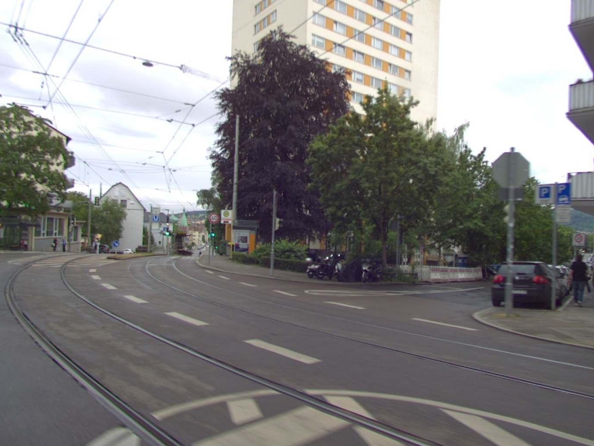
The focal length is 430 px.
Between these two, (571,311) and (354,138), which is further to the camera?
(354,138)

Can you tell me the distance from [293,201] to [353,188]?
15.0 m

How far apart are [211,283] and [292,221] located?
21.4m

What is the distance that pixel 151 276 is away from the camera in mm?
16213

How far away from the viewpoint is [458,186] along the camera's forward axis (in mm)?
38508

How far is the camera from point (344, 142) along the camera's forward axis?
2187 centimetres

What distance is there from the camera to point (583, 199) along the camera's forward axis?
527 inches

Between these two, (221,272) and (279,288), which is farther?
(221,272)

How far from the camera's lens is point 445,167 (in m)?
22.4

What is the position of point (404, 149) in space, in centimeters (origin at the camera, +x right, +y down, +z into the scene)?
(557, -366, 2231)

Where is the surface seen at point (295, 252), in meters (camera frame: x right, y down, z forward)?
(-0.08, 1.82, 27.61)

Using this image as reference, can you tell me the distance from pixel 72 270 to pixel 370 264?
13304 millimetres

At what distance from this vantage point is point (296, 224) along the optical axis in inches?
1486

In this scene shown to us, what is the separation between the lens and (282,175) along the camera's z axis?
118 feet

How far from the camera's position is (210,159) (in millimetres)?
46487

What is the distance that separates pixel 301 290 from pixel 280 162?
21.7m

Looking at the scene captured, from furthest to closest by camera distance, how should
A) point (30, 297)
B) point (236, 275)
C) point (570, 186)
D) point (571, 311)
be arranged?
point (236, 275), point (570, 186), point (571, 311), point (30, 297)

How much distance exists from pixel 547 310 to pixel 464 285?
32.3 feet

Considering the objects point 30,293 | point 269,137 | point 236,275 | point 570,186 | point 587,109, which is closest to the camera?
point 30,293

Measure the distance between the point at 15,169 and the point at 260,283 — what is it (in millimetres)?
40839

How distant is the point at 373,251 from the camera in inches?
916

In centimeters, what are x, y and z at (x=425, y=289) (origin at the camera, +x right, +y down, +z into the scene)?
(534, 266, 1794)

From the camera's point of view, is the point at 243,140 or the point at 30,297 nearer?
the point at 30,297
